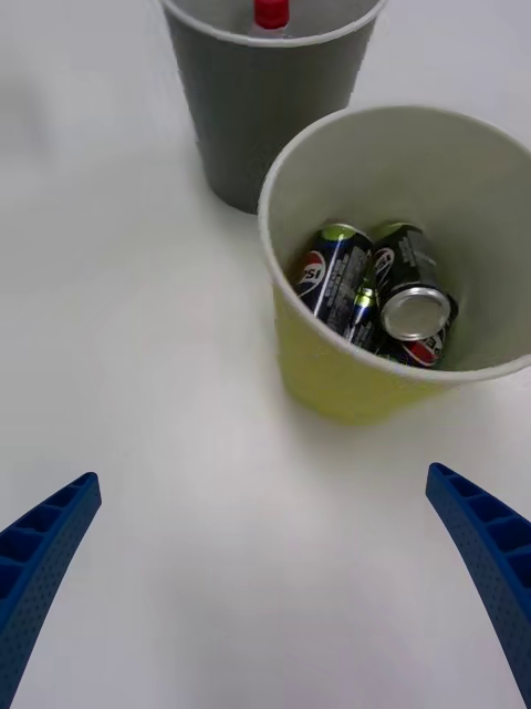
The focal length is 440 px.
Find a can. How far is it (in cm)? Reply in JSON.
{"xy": [336, 264], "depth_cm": 37.0}
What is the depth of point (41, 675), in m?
0.347
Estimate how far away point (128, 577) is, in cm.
38.1
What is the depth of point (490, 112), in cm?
60.8
